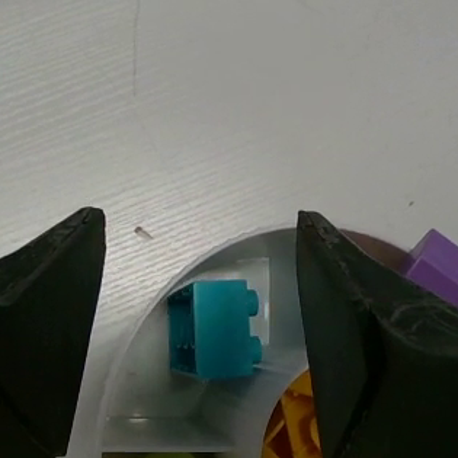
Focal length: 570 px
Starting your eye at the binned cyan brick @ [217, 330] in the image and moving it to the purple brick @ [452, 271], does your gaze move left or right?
right
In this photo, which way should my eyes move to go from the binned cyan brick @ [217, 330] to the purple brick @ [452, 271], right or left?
right
